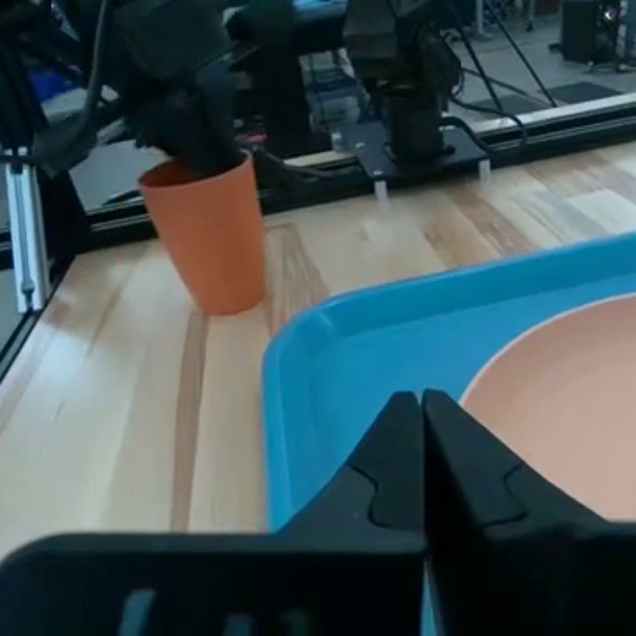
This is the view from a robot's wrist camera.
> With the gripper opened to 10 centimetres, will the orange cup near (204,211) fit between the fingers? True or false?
True.
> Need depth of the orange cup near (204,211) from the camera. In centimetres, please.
37.5 centimetres.
